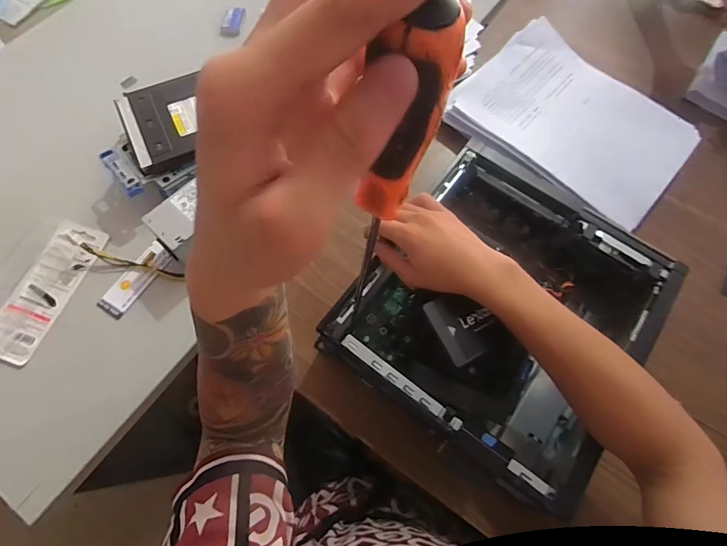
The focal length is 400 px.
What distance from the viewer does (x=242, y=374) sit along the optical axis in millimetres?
255

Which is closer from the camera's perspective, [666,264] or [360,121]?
[360,121]

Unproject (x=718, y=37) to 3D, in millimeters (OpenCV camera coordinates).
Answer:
(629, -417, 716)

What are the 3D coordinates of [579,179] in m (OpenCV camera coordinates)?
(0.309, -0.133, 0.578)

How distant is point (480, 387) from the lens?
0.430 m

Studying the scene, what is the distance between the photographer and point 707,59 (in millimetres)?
737

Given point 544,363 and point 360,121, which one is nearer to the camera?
point 360,121

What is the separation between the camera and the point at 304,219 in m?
0.125

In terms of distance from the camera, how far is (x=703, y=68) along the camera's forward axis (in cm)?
73.5

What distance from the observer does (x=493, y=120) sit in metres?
0.597

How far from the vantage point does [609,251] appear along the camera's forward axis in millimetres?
474

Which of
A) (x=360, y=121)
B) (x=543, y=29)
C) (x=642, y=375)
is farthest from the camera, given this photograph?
(x=543, y=29)

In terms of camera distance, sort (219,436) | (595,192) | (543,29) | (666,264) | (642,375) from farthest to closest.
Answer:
(543,29)
(595,192)
(666,264)
(642,375)
(219,436)

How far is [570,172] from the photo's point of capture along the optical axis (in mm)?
580

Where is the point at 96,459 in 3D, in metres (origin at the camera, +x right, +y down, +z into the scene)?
(-0.308, 0.215, 0.466)

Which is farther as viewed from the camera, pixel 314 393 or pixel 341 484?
pixel 341 484

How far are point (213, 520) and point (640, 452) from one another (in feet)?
1.151

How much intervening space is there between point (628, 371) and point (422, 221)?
0.231 m

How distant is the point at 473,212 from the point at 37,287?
582mm

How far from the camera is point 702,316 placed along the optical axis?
554 millimetres

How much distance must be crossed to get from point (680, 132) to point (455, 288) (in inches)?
19.83

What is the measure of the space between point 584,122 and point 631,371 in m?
0.401

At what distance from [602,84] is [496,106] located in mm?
176
